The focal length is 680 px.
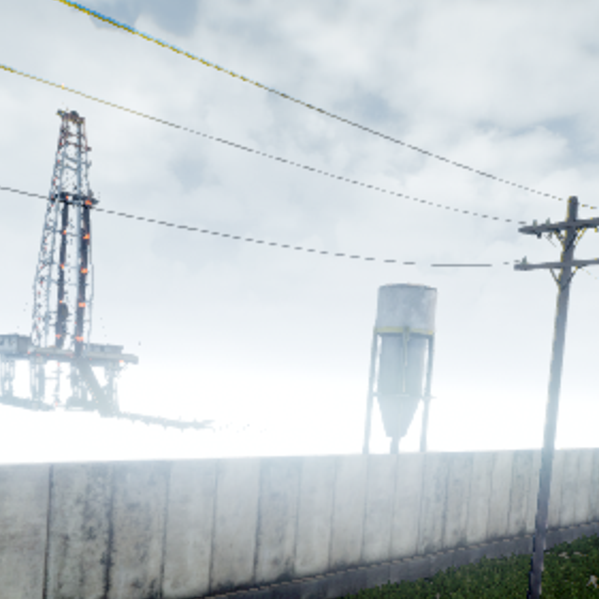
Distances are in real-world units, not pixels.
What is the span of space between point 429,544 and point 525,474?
553cm

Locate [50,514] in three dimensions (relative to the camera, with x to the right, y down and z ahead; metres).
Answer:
(-4.42, 3.87, 11.35)

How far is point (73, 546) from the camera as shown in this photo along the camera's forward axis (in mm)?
11596

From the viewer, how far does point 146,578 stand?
12.6 m

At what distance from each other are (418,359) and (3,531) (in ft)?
131

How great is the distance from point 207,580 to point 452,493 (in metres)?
9.05

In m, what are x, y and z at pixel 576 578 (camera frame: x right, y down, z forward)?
(8.42, 8.67, 20.06)

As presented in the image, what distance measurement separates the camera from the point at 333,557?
640 inches

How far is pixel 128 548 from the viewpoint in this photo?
12.4 meters

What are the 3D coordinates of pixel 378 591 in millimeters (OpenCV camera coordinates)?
(2054, 7765, 16921)

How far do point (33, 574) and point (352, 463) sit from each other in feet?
27.5

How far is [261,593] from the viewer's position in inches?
572

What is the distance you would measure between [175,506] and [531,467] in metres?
14.5

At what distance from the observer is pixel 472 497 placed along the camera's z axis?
2057cm

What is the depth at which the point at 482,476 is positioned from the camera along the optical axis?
20996 mm

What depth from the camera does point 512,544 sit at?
2215 centimetres

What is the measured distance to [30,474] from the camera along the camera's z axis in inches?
440
